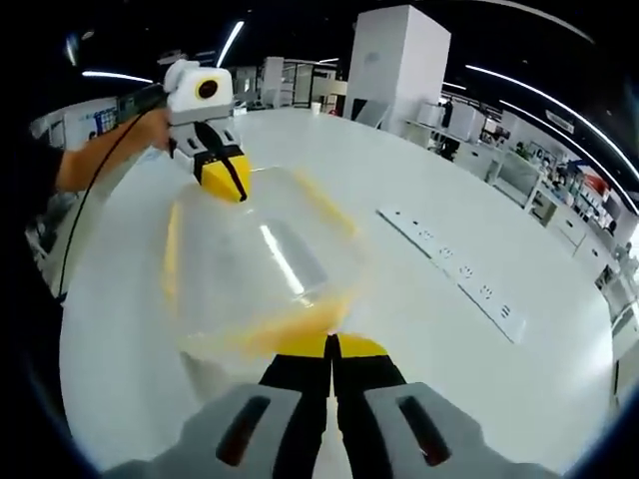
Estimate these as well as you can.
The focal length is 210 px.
Prompt: Who's farther from the camera here, the spot at column 378, row 250 or the spot at column 359, row 105?
Response: the spot at column 359, row 105

Prompt: Who's farther from the camera here, the spot at column 494, row 164 or the spot at column 423, row 321?
Response: the spot at column 494, row 164

Prompt: Who's farther from the camera here, the spot at column 268, row 235 or the spot at column 476, row 362?
Response: the spot at column 268, row 235

Prompt: How far away does the spot at column 317, row 266 sit from the point where this was shot?
Response: 0.237 m

